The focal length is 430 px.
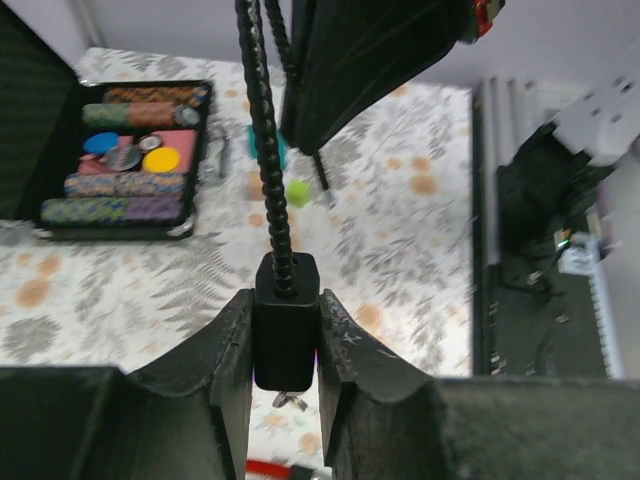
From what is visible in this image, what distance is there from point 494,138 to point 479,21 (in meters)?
0.542

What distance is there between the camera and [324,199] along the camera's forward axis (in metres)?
0.601

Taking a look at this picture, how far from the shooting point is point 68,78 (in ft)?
2.156

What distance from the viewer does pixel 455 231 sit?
57.6cm

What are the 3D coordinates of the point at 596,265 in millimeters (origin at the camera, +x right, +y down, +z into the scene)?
(340, 32, 549)

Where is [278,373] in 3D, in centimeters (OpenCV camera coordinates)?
(-1.2, 3.9, 12.3)

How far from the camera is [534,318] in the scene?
0.504 m

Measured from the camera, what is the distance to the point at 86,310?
493 millimetres

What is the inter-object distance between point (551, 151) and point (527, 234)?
0.118 meters

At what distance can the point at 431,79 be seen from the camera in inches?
30.39

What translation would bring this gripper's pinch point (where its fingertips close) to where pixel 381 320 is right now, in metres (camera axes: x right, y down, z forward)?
(0.082, 0.073, 0.352)

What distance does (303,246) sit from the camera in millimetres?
555

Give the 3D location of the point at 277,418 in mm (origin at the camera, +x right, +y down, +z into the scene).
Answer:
(-44, 183, 435)

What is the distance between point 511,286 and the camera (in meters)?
0.521

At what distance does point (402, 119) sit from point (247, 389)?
2.126ft

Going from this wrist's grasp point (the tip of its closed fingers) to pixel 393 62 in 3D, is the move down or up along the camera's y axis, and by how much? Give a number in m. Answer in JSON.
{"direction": "up", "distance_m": 0.097}

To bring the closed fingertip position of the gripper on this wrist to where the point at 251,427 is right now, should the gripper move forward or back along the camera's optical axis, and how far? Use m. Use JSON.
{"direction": "forward", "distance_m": 0.281}

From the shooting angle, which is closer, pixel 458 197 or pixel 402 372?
pixel 402 372

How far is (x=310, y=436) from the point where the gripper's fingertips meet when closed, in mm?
330

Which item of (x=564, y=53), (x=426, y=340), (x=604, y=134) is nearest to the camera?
(x=604, y=134)

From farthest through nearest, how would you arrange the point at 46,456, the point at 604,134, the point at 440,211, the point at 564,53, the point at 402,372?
the point at 564,53
the point at 440,211
the point at 604,134
the point at 402,372
the point at 46,456

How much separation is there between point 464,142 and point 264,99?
2.033 ft

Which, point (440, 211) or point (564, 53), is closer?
point (440, 211)

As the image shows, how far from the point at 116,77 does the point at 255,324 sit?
786 mm

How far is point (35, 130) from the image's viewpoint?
580 millimetres

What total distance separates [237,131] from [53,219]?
295mm

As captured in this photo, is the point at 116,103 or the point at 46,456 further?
the point at 116,103
